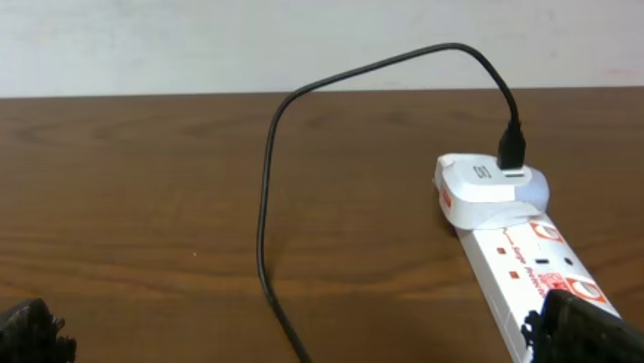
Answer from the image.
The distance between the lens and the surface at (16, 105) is 23.0 in.
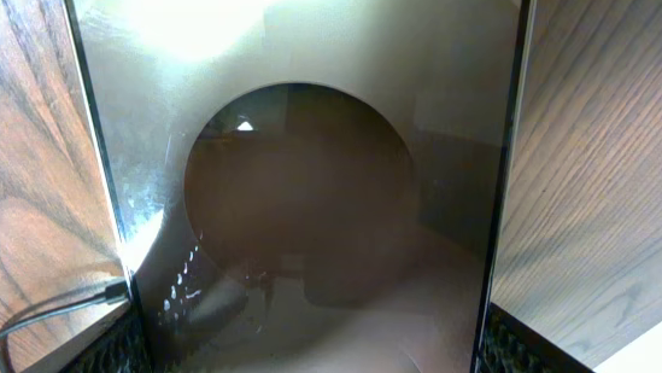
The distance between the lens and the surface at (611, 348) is 21.1 in.
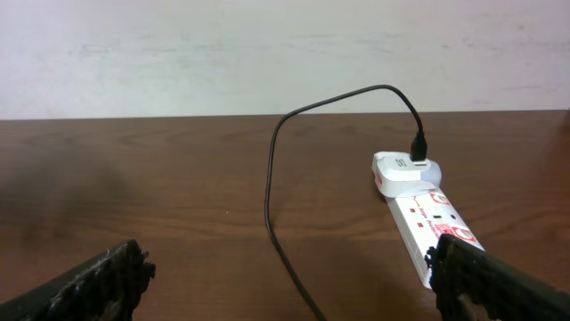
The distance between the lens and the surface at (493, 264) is 2.7 in.
